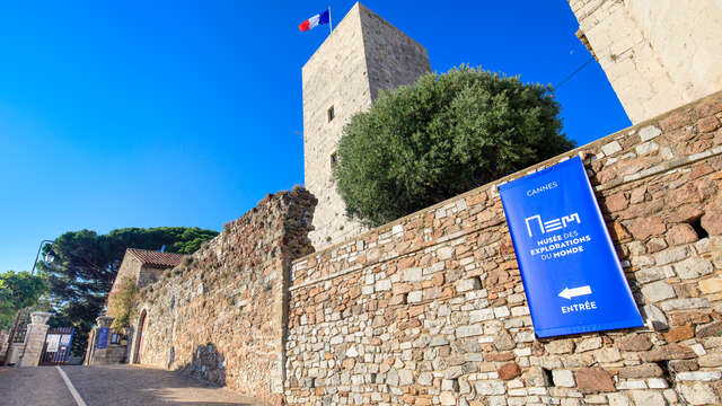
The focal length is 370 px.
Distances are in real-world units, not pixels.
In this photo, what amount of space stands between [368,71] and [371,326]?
12.1 metres

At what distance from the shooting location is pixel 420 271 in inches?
215

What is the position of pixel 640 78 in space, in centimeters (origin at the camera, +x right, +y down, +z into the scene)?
(610, -272, 806)

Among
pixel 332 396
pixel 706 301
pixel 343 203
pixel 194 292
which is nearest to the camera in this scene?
pixel 706 301

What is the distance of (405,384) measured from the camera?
202 inches

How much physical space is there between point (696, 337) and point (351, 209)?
9430 mm

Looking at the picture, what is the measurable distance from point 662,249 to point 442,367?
2.82 metres

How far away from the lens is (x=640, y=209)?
3.97 metres

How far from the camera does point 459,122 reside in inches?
377

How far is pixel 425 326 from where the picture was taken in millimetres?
5160

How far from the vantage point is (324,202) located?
15.9 m

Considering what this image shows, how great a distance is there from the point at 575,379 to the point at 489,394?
0.98 m

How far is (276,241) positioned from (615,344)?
606 centimetres

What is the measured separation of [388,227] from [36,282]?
76.8 ft

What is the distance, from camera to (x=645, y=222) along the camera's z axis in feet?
12.8

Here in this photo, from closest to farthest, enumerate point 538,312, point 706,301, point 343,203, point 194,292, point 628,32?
point 706,301 < point 538,312 < point 628,32 < point 194,292 < point 343,203

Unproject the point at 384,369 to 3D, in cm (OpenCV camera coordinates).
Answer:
(34, 245, 545)

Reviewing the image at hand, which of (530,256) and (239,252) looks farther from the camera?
(239,252)

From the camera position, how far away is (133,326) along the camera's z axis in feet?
53.7

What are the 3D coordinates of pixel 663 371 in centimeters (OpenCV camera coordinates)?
(286, 159, 349)

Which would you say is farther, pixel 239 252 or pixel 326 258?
pixel 239 252

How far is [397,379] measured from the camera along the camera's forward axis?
5.25m

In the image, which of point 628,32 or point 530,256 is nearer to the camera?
point 530,256
